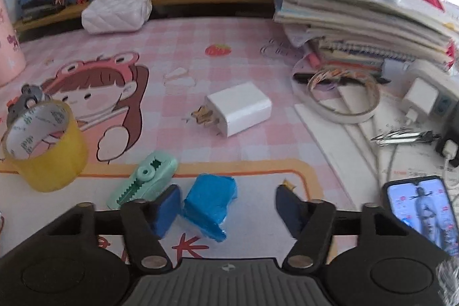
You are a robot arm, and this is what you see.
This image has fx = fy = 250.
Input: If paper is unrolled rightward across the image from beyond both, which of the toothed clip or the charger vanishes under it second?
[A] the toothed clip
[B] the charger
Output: [B] the charger
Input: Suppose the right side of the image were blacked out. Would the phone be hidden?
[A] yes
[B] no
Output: [A] yes
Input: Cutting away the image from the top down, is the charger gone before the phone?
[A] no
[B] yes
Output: [B] yes
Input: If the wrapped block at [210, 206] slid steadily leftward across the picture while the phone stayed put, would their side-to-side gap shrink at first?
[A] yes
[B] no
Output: [B] no
